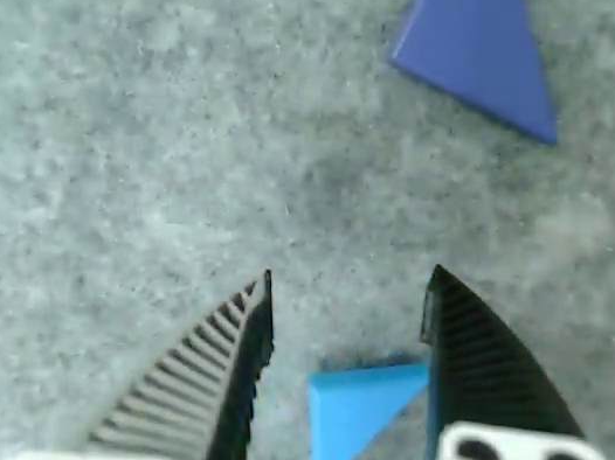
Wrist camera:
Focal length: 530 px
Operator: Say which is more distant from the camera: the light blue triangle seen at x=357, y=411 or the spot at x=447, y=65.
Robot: The light blue triangle seen at x=357, y=411
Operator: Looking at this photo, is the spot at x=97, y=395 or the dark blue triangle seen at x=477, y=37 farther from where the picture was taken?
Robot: The spot at x=97, y=395
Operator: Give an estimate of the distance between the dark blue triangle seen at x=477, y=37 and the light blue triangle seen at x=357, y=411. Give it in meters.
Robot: Approximately 0.102 m
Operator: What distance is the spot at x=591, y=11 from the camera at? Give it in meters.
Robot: Approximately 0.130 m
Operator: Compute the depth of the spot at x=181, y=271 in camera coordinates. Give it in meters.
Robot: Approximately 0.147 m
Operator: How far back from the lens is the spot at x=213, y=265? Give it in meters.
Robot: Approximately 0.146 m
